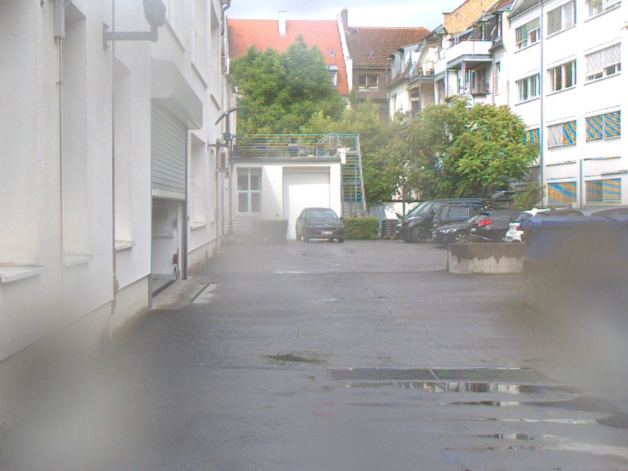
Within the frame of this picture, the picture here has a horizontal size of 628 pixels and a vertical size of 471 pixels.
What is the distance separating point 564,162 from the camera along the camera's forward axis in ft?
182

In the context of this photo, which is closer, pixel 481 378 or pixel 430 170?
pixel 481 378

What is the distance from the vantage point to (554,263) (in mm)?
14281

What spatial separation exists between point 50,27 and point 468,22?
2828 inches

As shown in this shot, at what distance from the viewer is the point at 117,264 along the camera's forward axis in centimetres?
1240

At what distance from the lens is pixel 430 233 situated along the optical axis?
145 feet

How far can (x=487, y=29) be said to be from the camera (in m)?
68.3

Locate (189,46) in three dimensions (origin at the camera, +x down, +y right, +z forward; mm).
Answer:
(-4059, -2812, 22512)

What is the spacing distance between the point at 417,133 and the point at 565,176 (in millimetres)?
8304

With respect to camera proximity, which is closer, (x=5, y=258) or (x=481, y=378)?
(x=5, y=258)

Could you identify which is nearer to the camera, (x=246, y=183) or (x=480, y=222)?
(x=480, y=222)

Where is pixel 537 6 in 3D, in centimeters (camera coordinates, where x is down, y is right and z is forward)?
(-1263, 1286, 5904)

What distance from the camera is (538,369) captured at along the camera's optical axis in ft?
34.2

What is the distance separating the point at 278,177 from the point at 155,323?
38.1m

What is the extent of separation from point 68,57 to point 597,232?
9343 millimetres

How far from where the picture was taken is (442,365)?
10.6 metres

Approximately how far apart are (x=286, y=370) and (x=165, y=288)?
9.42m

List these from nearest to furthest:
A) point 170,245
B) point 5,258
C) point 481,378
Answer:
point 5,258
point 481,378
point 170,245

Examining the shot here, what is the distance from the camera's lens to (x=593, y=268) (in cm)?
1319

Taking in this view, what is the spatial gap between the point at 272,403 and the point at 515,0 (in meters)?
59.0

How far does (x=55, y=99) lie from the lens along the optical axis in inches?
326

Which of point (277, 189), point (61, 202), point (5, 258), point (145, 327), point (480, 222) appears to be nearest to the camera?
point (5, 258)

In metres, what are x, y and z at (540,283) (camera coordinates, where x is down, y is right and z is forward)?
(0.66, 3.28, 14.91)
